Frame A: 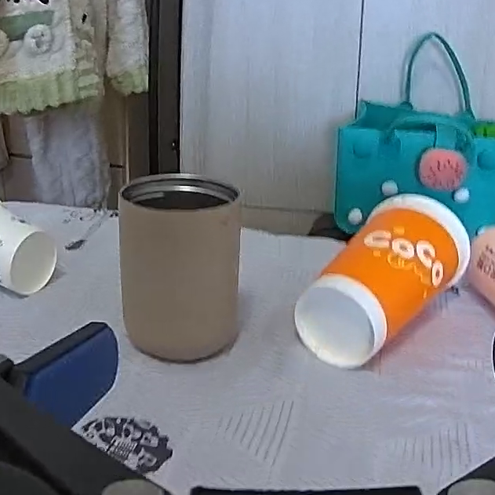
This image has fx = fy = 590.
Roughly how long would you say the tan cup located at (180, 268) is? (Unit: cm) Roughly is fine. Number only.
12
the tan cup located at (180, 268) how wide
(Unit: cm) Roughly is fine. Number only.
7
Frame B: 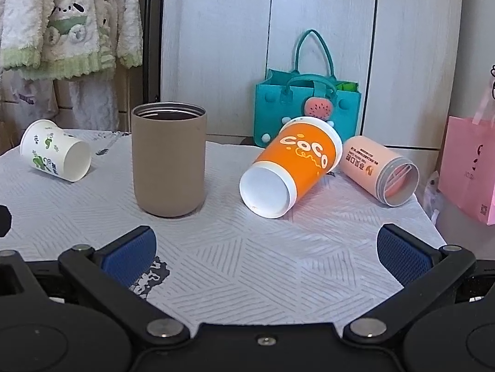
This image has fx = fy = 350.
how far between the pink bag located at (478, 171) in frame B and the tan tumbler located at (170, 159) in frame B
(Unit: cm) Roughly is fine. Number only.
86
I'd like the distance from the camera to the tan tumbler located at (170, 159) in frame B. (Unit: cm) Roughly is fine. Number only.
31
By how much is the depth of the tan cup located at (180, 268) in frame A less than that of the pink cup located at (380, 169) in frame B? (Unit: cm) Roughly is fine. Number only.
6
